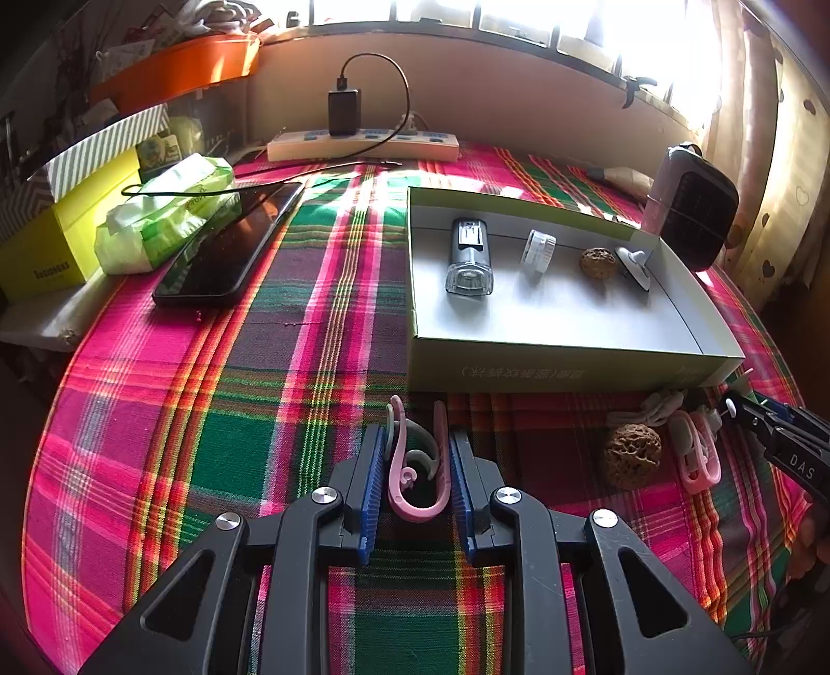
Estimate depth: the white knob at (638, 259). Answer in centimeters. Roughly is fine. Estimated at 20 centimeters.
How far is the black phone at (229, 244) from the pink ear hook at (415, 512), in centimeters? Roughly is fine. Roughly 21 centimeters in a straight line.
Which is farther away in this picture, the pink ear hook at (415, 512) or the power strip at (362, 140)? The power strip sits farther back.
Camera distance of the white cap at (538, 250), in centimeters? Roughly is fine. Looks like 19 centimeters.
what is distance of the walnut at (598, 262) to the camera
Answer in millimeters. Approximately 198 millimeters.
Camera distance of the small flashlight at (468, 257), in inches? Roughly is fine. Estimated at 7 inches.
